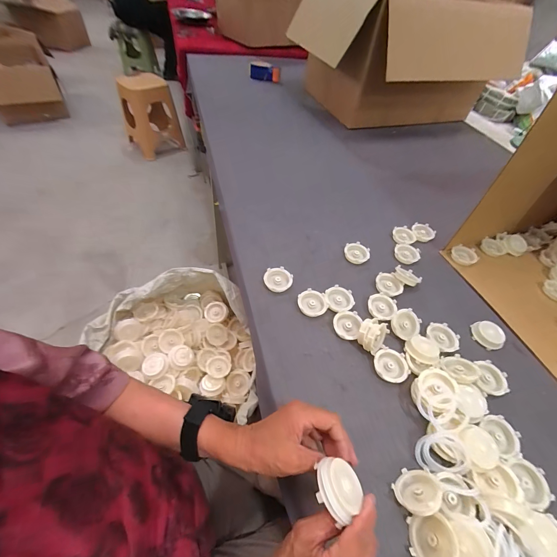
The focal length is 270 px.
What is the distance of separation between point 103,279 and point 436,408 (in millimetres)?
1594

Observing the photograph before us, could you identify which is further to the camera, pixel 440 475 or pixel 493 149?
pixel 493 149

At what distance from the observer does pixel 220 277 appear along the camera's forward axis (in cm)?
68.6

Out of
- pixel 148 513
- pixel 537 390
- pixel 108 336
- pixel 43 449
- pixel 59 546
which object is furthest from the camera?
pixel 108 336

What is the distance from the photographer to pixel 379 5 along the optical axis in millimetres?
801

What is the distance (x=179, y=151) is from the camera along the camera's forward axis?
7.381ft

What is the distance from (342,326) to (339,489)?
0.280 meters

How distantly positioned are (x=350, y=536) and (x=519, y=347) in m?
0.499

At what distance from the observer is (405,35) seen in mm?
858

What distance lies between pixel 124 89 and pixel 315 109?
58.97 inches

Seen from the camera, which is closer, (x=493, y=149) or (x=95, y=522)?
(x=95, y=522)

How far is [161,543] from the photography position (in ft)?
0.802

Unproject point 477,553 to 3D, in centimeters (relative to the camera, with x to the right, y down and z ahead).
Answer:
(22.8, 31.4, 31.3)

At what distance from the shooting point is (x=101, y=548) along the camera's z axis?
18.8cm

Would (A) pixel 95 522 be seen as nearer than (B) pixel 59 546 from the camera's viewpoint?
No

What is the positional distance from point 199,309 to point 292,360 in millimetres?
378

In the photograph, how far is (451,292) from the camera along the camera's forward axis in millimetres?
606

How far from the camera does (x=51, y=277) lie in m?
1.478

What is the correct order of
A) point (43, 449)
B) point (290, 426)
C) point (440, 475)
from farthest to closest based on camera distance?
1. point (440, 475)
2. point (290, 426)
3. point (43, 449)

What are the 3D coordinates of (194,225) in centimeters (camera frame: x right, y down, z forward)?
(-60.9, -38.1, 197.9)

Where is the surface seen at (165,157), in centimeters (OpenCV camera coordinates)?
(-93.3, -100.2, 226.3)

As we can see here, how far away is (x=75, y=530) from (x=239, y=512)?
399 millimetres

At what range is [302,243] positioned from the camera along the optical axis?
65.9cm
